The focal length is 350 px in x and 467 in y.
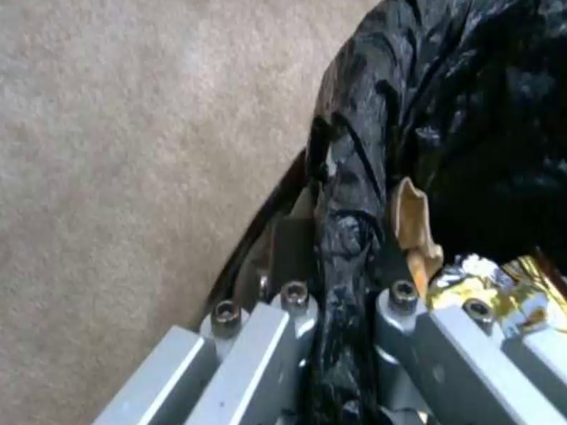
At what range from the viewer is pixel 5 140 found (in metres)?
0.34

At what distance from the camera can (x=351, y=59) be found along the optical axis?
0.12 metres

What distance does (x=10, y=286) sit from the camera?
30.3cm

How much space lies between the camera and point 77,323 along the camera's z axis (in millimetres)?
319

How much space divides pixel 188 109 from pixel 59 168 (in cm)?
16.6

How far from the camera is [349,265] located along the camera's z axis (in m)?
0.09

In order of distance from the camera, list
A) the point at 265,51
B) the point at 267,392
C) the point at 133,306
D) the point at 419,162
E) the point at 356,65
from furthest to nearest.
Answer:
the point at 265,51 > the point at 133,306 > the point at 419,162 > the point at 356,65 > the point at 267,392

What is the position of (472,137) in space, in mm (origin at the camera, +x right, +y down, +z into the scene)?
(106, -32, 189)

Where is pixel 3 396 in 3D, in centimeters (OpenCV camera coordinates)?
(-22.0, 10.8, 27.7)

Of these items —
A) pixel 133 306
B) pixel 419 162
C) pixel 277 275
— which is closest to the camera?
pixel 277 275

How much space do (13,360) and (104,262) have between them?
0.303ft

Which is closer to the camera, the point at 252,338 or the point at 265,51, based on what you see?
the point at 252,338

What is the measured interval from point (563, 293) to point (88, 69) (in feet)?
1.58

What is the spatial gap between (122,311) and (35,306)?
6.9 cm

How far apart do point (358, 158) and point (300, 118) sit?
0.49m

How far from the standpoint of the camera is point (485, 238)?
21.3 centimetres

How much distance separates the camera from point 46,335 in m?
0.30

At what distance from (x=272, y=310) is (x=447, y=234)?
17.4 cm

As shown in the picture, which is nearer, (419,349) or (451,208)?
(419,349)

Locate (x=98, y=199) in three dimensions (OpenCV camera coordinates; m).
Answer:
(-0.193, -0.010, 0.367)

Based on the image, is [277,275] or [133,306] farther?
[133,306]

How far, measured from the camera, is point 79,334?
31.6 cm

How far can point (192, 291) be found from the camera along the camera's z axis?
1.258ft
